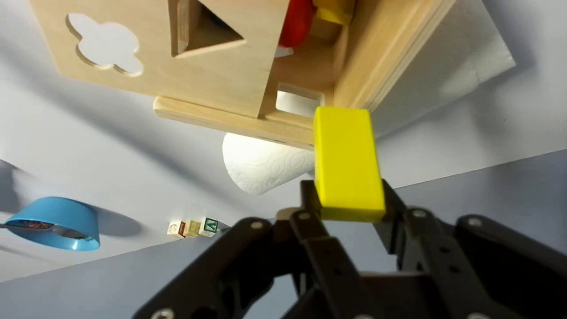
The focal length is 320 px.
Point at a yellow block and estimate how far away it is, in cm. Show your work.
Position in the image: (348, 155)
Edge pixels: (314, 169), (377, 160)
Size in pixels = √((377 − 314)² + (169 − 160)²) = 64 px
Actual size ≈ 3.2 cm
Depth = focal length × actual size / size in pixels = 320 × 3.2 / 64 = 16.0 cm
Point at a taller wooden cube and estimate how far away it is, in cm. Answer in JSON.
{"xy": [217, 67], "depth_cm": 19.9}
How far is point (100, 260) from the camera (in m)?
1.010
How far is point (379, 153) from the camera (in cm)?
47.9
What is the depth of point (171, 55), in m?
0.195
